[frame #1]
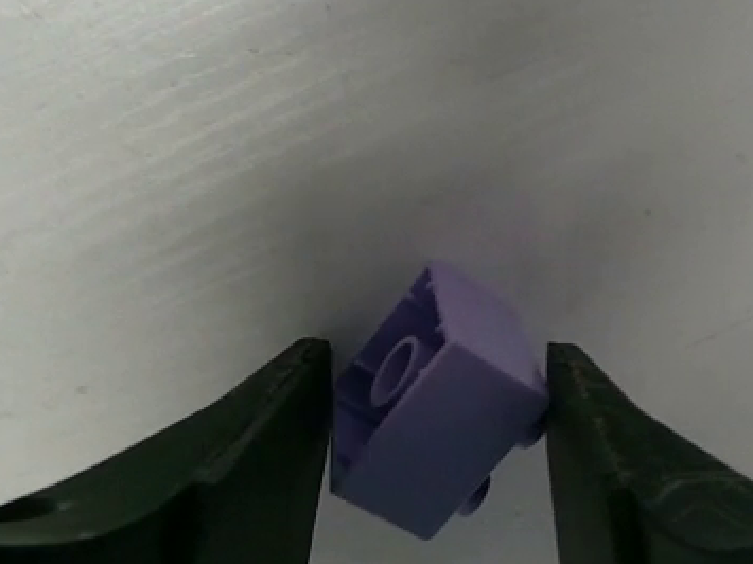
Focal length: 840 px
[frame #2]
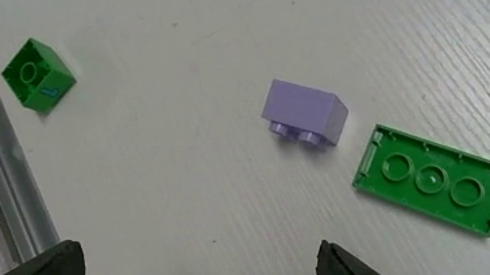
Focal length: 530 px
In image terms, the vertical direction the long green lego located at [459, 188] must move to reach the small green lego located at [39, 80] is up.
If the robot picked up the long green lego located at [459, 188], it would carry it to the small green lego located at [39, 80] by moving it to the left in the frame.
